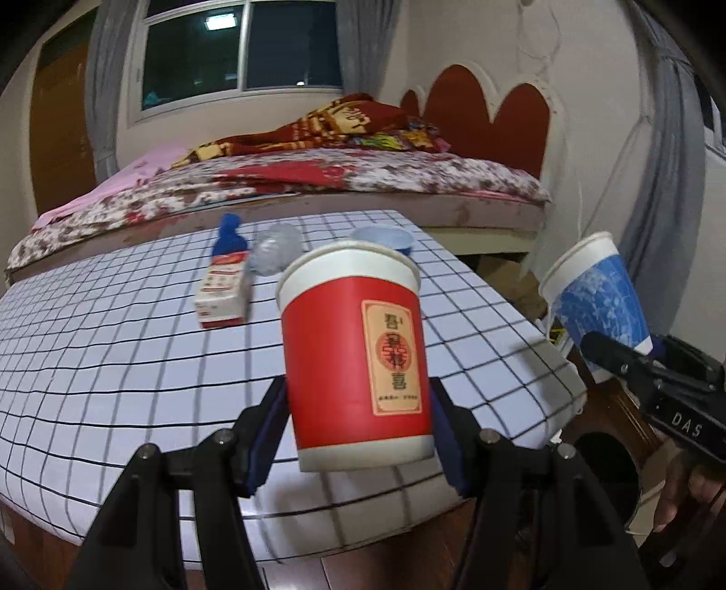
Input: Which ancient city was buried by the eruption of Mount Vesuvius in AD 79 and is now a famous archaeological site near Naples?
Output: The city was Pompeii.
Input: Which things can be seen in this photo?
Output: The photo shows paper cups, a small carton, a table with a grid-patterned covering, a bed with bedding, a window, curtains and black grippers.
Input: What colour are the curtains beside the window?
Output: Grey
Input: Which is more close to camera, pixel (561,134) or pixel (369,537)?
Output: Pixel (369,537)
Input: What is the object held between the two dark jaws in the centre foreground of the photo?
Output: It is a paper cup with a printed label on its side.
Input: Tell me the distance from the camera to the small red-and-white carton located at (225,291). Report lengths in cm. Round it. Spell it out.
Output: Twenty-six centimetres
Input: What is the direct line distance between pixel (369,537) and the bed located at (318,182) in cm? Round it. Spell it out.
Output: Sixty-two centimetres
